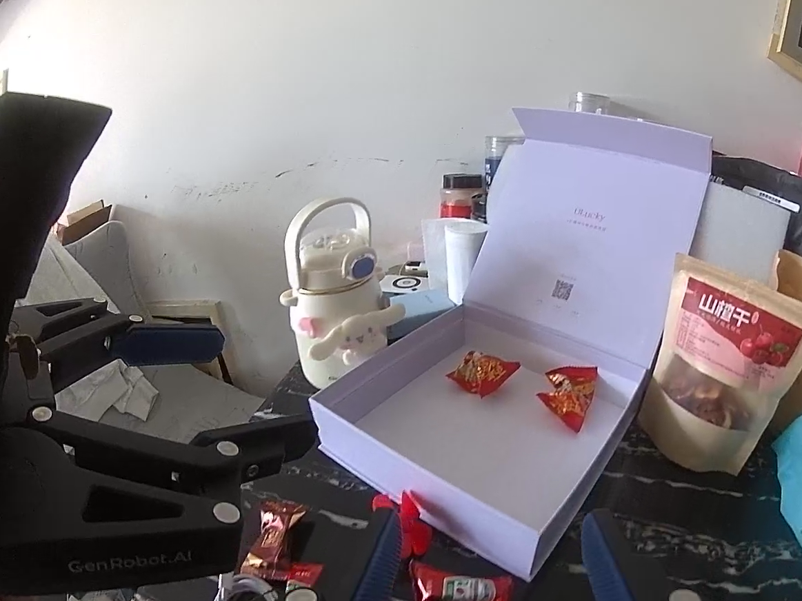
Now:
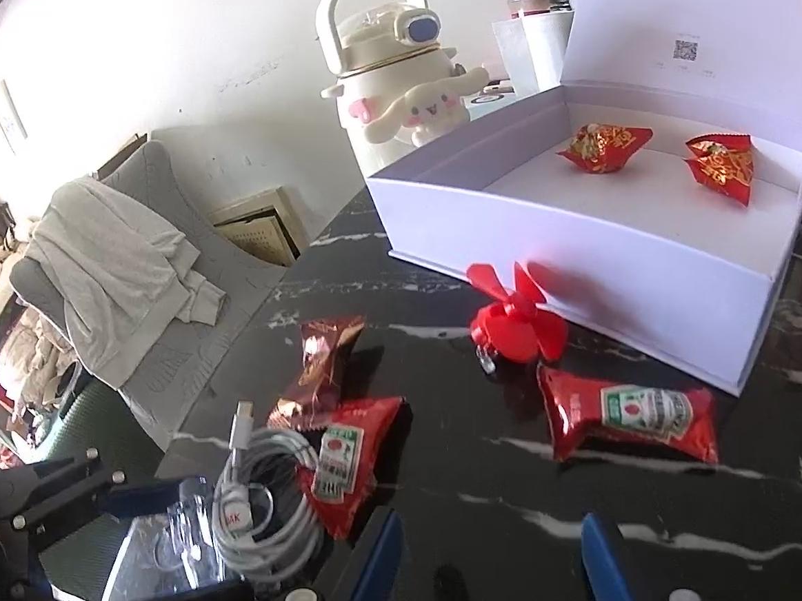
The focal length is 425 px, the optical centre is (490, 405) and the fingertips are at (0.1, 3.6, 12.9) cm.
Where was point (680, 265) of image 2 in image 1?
[492, 518]
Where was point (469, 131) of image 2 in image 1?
[383, 357]
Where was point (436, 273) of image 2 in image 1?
[350, 474]
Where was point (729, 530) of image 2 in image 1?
out of view
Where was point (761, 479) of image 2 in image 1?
out of view
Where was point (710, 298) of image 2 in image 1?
[509, 535]
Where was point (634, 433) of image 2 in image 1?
out of view
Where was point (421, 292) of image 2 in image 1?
[341, 488]
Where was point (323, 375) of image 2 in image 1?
[281, 546]
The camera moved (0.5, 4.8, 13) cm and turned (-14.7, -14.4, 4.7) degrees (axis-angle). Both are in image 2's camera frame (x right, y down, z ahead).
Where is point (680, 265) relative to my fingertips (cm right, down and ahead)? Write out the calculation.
In image 1: (492, 518)
Lens distortion: too large to triangulate
Estimated depth ≈ 12.9 cm
Right of the camera ≈ 6.5 cm
Down from the camera ≈ -4.8 cm
From the fingertips = (right, down, depth) − fingertips = (6.5, -4.8, 12.9) − (0.1, 3.6, 12.9) = (6.4, -8.4, 0.0) cm
Would closing now pinch that exact spot? no
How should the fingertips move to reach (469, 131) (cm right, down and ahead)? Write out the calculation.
In image 1: (383, 357)
Lens distortion: too large to triangulate
Estimated depth ≈ 25.0 cm
Right of the camera ≈ -1.4 cm
Down from the camera ≈ -19.0 cm
From the fingertips = (right, down, depth) − fingertips = (-1.4, -19.0, 25.0) − (0.1, 3.6, 12.9) = (-1.5, -22.6, 12.1) cm
Would closing now pinch that exact spot? no
